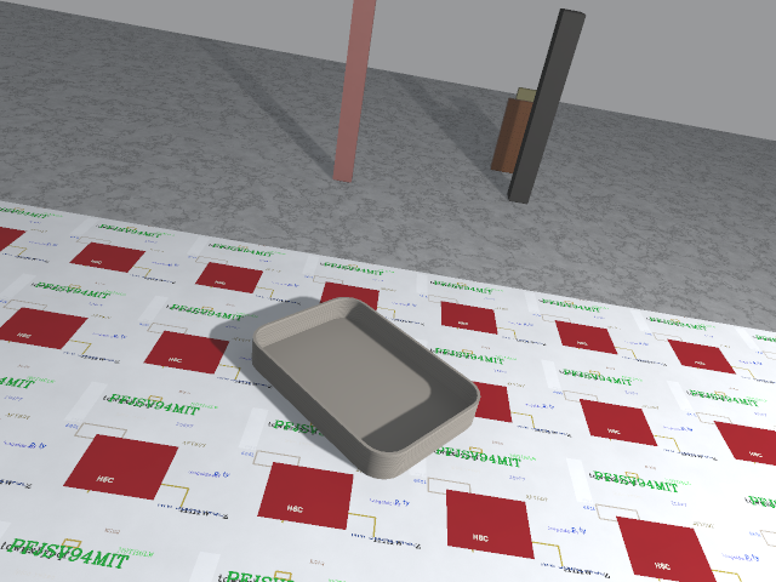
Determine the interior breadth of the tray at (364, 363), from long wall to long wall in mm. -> 155 mm
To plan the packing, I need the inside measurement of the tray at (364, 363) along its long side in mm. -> 226 mm
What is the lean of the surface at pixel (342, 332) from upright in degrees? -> 90°
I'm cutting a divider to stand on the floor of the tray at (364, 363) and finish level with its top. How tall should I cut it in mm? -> 30 mm
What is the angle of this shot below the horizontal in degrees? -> 32°
